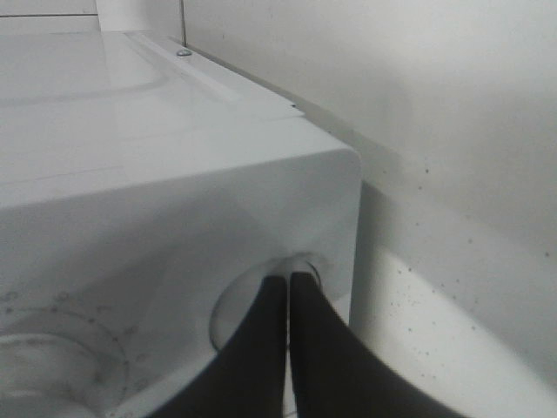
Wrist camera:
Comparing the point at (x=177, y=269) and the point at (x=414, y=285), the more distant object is the point at (x=414, y=285).
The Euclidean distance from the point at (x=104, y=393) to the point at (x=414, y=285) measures 3 inches.
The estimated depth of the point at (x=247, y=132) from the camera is 5 inches.
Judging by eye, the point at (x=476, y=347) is 4 inches from the camera.
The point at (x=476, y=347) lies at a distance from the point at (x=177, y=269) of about 3 inches.
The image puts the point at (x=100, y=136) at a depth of 4 inches.
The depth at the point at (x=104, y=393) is 4 inches.
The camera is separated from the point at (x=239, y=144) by 4 inches.
